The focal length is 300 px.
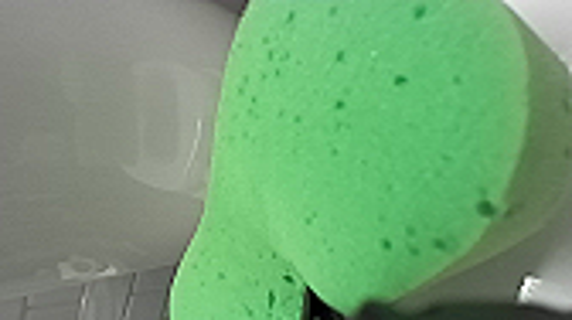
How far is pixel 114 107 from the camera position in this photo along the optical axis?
0.905ft

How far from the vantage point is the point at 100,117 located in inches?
10.66

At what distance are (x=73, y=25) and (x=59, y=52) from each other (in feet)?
0.08

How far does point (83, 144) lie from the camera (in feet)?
0.88

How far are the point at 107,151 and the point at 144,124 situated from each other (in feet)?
0.14

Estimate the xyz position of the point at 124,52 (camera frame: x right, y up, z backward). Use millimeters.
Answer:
(-140, 100, -270)

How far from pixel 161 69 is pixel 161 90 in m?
0.02

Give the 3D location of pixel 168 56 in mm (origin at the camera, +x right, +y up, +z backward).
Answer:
(-108, 105, -292)

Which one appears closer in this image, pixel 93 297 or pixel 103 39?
pixel 103 39

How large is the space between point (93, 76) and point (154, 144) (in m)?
0.08

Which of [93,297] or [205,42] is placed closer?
[205,42]

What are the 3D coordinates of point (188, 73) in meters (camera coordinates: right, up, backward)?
(-0.090, 0.091, -0.301)

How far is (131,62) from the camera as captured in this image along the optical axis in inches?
10.82

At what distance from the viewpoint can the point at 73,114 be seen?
25.7 centimetres

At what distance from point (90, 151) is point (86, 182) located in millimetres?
30

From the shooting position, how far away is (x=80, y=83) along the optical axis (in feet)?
0.83

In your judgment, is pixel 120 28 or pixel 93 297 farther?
pixel 93 297

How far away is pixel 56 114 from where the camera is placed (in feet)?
0.82

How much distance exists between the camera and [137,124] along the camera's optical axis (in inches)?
11.49

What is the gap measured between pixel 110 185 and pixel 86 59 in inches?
4.65

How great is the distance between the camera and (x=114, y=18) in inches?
10.20
